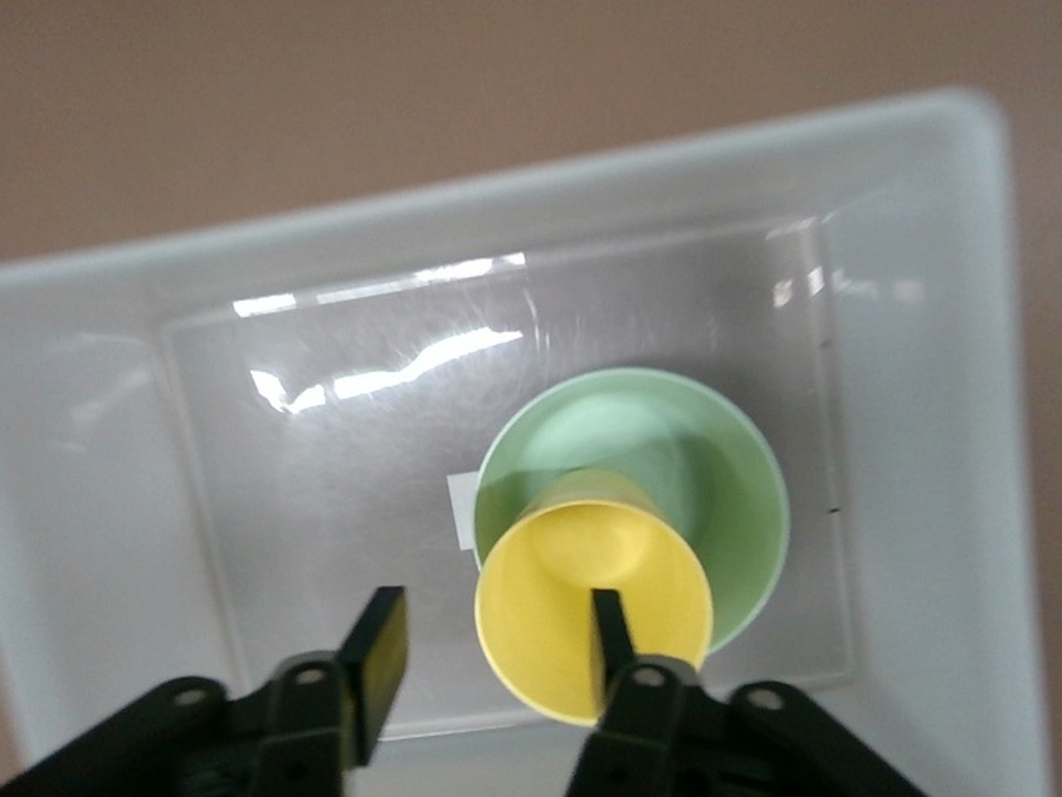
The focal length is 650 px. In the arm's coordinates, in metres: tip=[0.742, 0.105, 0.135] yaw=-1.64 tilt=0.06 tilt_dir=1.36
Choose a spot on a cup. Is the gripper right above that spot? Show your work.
Cup: at (591, 532)
Where the gripper would land: (527, 531)
Gap right in the image ≈ 0.027 m
Gap up in the image ≈ -0.004 m
Image right, in the arm's axes = (cos(yaw), sin(yaw)) = (cos(-1.64), sin(-1.64)) = (-0.069, -0.998)
Image up, in the arm's axes = (-sin(yaw), cos(yaw)) = (0.998, -0.069)
Move = gap right * image right + gap up * image up = 0.027 * (-0.069, -0.998) + (-0.004) * (0.998, -0.069) = (-0.006, -0.027) m
Target = tip + move = (0.742, 0.105) + (-0.006, -0.027) = (0.736, 0.078) m
Distance to move = sqrt((-0.006)^2 + (-0.027)^2) = 0.028 m
Lined up (within 0.02 m)? 0.028 >= 0.02, so no
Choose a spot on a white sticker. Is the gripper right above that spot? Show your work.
White sticker: at (462, 482)
Where the gripper would land: (527, 531)
Gap right in the image ≈ -0.031 m
Gap up in the image ≈ 0.018 m
Image right, in the arm's axes = (cos(yaw), sin(yaw)) = (cos(-1.64), sin(-1.64)) = (-0.069, -0.998)
Image up, in the arm's axes = (-sin(yaw), cos(yaw)) = (0.998, -0.069)
Move = gap right * image right + gap up * image up = -0.031 * (-0.069, -0.998) + 0.018 * (0.998, -0.069) = (0.020, 0.030) m
Target = tip + move = (0.742, 0.105) + (0.020, 0.030) = (0.762, 0.135) m
Distance to move = sqrt(0.020^2 + 0.030^2) = 0.036 m
Lined up (within 0.02 m)? 0.036 >= 0.02, so no
